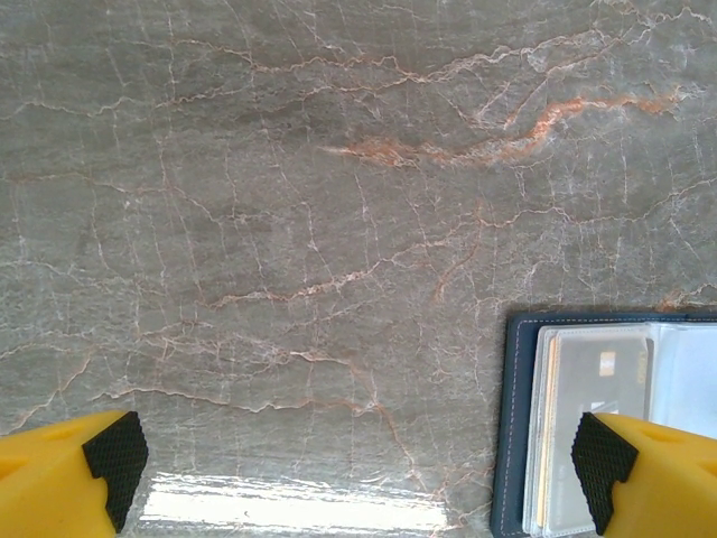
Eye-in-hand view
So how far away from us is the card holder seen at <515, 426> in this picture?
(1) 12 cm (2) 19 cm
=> (2)
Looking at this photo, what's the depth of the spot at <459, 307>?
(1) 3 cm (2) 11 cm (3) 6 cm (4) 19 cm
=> (4)
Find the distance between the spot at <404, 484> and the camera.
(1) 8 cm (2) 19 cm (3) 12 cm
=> (2)
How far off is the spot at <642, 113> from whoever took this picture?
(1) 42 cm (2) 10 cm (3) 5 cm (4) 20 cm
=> (4)
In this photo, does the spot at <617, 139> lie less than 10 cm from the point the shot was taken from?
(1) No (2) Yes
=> (1)
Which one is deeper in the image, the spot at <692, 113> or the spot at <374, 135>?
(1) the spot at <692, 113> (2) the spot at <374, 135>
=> (1)
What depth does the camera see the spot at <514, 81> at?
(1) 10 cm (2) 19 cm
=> (2)
